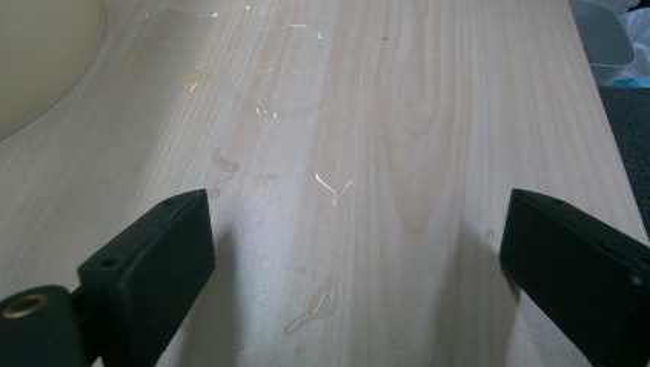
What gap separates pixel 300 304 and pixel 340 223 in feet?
0.088

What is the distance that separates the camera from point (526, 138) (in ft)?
0.395

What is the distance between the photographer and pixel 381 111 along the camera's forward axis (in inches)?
4.96

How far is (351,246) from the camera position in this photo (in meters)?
0.101

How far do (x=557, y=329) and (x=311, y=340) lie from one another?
6.7 centimetres

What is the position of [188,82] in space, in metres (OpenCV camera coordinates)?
(-0.054, -0.040, 0.132)

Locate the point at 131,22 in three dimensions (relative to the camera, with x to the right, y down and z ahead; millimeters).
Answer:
(-87, -73, 150)

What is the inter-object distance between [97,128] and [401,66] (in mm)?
119

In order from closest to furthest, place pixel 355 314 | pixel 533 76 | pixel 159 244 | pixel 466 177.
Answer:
pixel 159 244 < pixel 355 314 < pixel 466 177 < pixel 533 76

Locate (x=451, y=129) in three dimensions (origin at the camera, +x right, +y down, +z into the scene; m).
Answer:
(0.046, -0.020, 0.122)

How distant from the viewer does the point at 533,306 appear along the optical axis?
0.093 m

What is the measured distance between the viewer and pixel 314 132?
0.121 m

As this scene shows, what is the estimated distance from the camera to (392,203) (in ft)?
0.353

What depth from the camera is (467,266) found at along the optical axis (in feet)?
0.322

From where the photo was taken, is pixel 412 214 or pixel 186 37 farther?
pixel 186 37

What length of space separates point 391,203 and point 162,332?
0.072 m

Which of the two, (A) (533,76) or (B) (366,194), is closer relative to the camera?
(B) (366,194)

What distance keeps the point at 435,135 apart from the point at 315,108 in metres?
0.045

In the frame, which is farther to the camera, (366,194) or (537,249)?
(366,194)

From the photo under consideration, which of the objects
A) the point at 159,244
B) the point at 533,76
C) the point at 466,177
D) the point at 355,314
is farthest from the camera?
the point at 533,76

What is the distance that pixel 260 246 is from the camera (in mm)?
100

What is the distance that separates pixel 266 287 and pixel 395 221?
4.4 centimetres

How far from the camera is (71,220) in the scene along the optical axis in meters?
0.104
